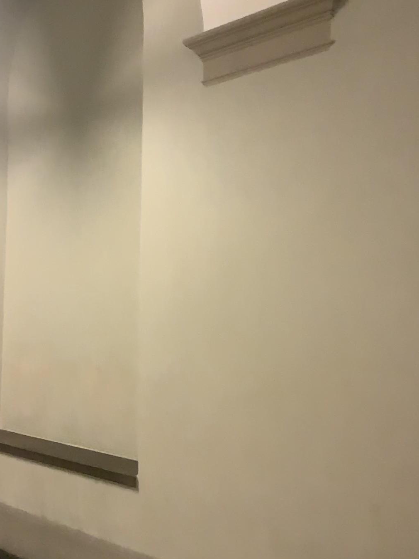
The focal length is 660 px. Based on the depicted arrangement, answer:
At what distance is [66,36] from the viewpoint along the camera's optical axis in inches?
184

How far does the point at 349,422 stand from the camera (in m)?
2.87

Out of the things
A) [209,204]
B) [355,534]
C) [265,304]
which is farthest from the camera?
[209,204]

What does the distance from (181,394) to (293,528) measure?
0.86 metres

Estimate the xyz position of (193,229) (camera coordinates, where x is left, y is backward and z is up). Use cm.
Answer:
(8, -346, 26)

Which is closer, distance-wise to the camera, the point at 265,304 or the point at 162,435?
the point at 265,304

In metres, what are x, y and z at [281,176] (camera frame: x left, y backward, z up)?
(-0.34, -3.14, 0.49)

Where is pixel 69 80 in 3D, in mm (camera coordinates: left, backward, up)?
(1003, -4623, 1428)

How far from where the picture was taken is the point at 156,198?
12.0 feet

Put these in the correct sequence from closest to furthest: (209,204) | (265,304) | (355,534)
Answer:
(355,534)
(265,304)
(209,204)

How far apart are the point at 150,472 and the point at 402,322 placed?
1678 millimetres

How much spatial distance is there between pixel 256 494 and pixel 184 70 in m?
2.21

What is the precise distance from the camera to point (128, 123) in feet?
14.1

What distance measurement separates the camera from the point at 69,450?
162 inches

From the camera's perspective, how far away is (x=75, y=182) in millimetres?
4531

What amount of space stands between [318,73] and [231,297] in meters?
1.14

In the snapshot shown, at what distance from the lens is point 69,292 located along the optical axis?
4.55 meters

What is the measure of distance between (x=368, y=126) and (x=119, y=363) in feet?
7.24

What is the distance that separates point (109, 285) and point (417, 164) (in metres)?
2.26

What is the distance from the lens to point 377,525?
9.10 feet

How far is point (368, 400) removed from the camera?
2814 mm

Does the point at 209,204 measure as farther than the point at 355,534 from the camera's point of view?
Yes
